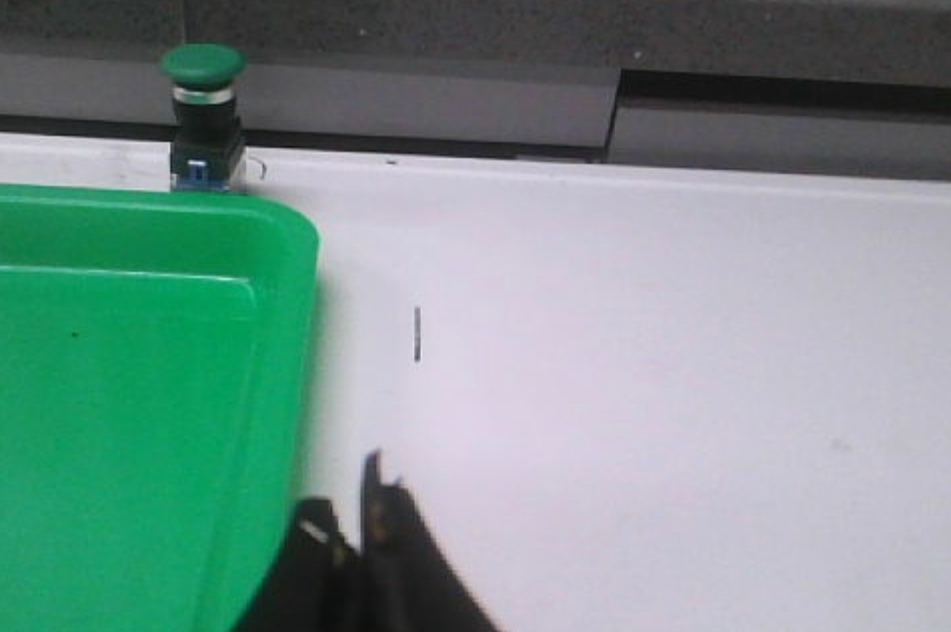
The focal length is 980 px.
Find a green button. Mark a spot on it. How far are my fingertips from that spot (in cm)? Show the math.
Where the fingertips would meet: pixel (363, 571), depth ≈ 11.7 cm
Green button: pixel (195, 65), depth ≈ 43.6 cm
Forward = object depth - fingertip depth = 43.6 - 11.7 = 31.9 cm
Right of the fingertips ≈ -6.6 cm
Down from the fingertips ≈ -13.6 cm
Distance = √(forward² + right² + down²) = √(31.9² + (-6.6)² + (-13.6)²) = 35.3 cm
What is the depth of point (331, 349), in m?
0.39
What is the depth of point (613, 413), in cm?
36.1
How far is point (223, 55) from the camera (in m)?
0.45
